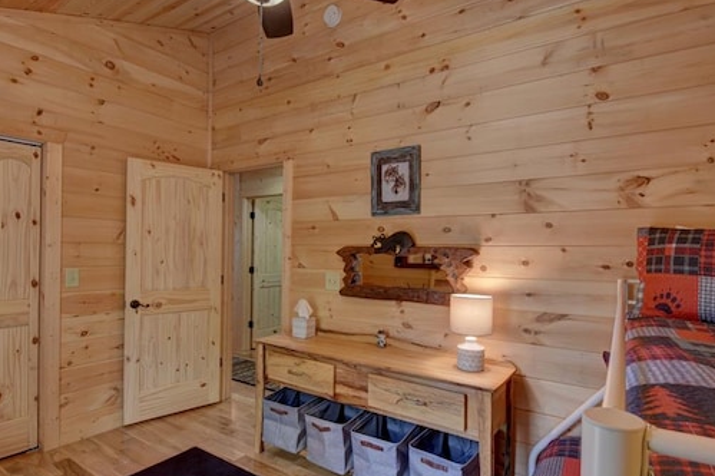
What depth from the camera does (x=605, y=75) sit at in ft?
7.24

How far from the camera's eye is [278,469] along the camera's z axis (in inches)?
104

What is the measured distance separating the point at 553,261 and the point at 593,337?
413 mm

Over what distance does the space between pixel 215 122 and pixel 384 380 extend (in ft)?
8.96

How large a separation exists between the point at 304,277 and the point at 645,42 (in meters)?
2.42

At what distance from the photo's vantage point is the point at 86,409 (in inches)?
120

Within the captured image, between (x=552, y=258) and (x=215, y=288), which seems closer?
(x=552, y=258)

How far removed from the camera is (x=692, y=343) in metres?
1.17

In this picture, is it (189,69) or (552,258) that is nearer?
(552,258)

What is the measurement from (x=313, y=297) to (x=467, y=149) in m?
1.50

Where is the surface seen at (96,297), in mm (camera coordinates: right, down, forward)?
(-1907, 436, 3134)

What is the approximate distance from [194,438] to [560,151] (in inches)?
117

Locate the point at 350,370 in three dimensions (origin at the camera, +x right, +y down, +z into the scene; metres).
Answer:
(-0.04, 0.77, 2.51)

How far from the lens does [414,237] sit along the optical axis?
2.77m

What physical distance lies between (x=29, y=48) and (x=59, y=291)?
1.61m

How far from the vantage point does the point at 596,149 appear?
2213 millimetres

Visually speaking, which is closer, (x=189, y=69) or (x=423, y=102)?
(x=423, y=102)

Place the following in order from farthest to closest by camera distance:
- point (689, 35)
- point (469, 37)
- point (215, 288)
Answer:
point (215, 288) → point (469, 37) → point (689, 35)

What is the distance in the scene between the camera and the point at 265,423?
2.85 m

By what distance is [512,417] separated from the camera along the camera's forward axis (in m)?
2.36

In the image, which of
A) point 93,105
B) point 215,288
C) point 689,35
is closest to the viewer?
point 689,35

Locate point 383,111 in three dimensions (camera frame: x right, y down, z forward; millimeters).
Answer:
(164, -826, 2914)

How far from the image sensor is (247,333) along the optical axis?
5.39 m
